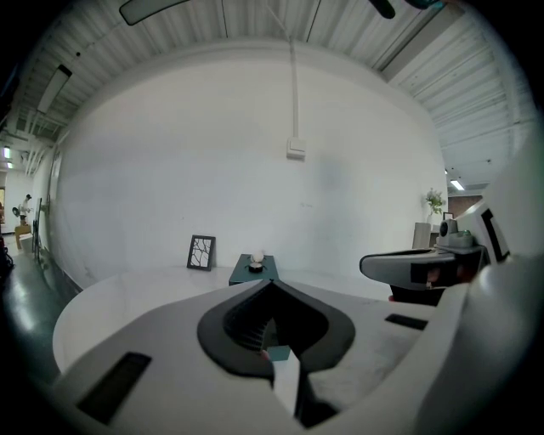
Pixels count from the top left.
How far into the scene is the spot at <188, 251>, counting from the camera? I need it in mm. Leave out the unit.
545
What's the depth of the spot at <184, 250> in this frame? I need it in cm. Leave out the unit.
54.4
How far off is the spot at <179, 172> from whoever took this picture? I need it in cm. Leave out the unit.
53.7
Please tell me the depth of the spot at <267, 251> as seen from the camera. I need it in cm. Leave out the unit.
57.7
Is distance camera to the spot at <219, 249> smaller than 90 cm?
yes
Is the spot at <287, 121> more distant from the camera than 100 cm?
no
